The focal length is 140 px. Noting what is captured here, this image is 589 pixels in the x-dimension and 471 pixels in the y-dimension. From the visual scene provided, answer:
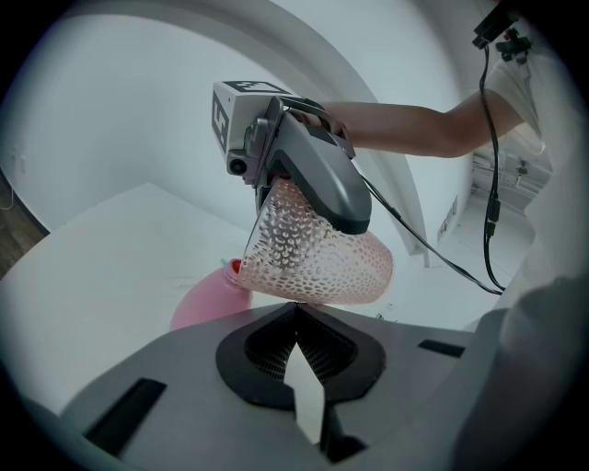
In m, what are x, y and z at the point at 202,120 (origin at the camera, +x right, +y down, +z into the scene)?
(-0.323, -0.406, 0.347)

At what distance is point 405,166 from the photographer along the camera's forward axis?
58.0 cm

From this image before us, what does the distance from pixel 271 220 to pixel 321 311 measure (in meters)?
0.073

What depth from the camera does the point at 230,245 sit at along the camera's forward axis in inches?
15.41

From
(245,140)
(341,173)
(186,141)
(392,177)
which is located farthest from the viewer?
(392,177)

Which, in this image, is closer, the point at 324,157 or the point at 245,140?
the point at 324,157

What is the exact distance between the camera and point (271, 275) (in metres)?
0.074

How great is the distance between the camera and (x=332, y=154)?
66mm

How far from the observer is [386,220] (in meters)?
0.920

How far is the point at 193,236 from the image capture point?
305mm

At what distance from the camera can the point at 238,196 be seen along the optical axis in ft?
1.688

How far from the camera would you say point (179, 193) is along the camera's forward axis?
0.424 m

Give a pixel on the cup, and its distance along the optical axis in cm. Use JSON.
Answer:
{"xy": [317, 258], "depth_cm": 7.2}

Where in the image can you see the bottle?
(203, 302)

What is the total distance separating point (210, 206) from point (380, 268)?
579 mm

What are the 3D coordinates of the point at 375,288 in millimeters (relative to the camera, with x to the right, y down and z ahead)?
(55, 36, 83)

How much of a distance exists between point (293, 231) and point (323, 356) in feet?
0.269

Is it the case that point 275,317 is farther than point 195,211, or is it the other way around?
point 195,211

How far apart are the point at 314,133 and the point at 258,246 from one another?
0.072 meters
